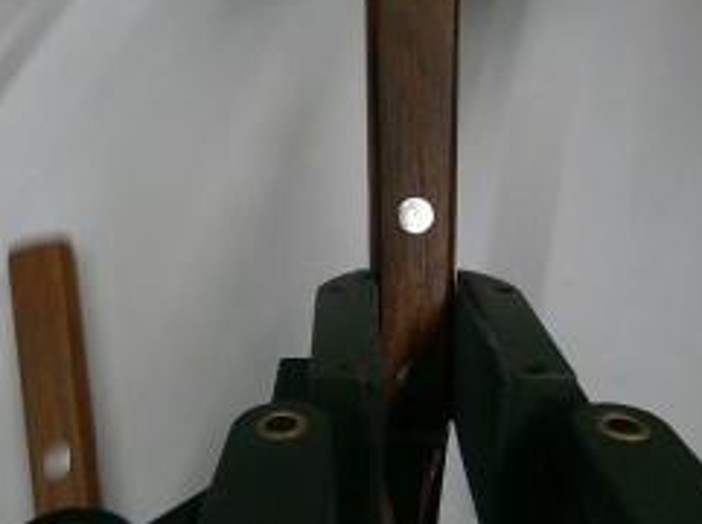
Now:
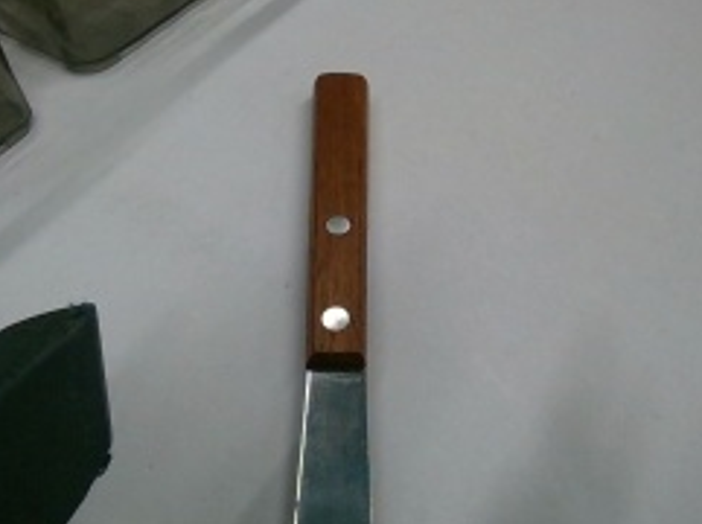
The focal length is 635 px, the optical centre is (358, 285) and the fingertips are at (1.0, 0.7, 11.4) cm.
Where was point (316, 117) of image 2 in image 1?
[14, 310]
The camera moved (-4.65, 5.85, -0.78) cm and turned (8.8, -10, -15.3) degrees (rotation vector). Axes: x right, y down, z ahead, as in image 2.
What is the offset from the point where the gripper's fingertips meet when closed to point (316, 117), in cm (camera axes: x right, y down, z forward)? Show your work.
In image 1: (14, 310)
Lens distortion: small
With the camera's turn undone = (14, 310) rotated by (-8.8, 10, 15.3) degrees = (136, 330)
Parallax in y = 330 − 117 = 213 px
Pixels from centre = 330 − 285 = 45 px
Depth = (focal length × move down − pixels from centre × move ahead) ÷ parallax = (635 × 5.85 − 45 × (-0.78)) ÷ 213 = (3714.75 − (-35.1)) ÷ 213 = 3749.85 ÷ 213 = 17.6 cm
Right of the camera = (x − centre x) × depth ÷ focal length = (316 − 358) × 17.6 ÷ 635 = -1.2 cm
Down from the camera = (y − centre y) × depth ÷ focal length = (117 − 285) × 17.6 ÷ 635 = -4.7 cm
Offset = (right, down, depth) − fingertips = (-1.2, -4.7, 17.6) − (1.0, 0.7, 11.4) = (-2.2, -5.4, 6.2) cm
Would closing now pinch that exact spot? no
